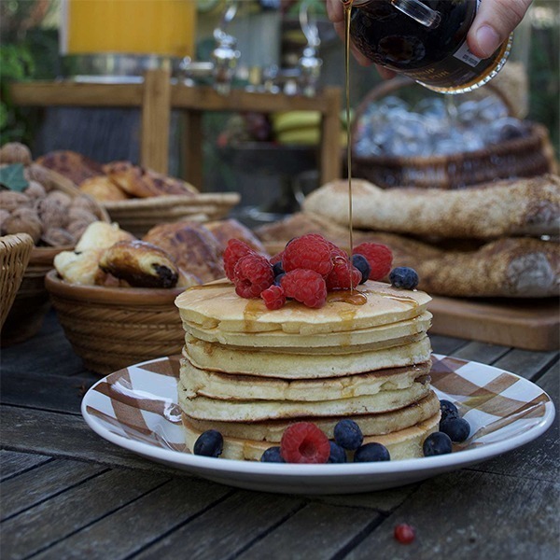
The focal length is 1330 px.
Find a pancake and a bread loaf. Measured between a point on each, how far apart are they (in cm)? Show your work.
Pancake: pixel (390, 441), depth ≈ 77.8 cm
Bread loaf: pixel (447, 208), depth ≈ 124.5 cm
Gap across the image ≈ 18.6 cm
Depth gap = 124.5 − 77.8 = 46.7 cm
Straight-line distance = √(gap across the image² + depth gap²) = √(18.6² + 46.7²) = 50.3 cm
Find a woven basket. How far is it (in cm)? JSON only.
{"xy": [458, 163], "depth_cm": 176.8}
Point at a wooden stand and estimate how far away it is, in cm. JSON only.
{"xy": [189, 108], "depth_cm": 161.4}
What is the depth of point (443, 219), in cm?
124.5
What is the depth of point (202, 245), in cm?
104.4
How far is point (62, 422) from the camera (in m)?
0.88
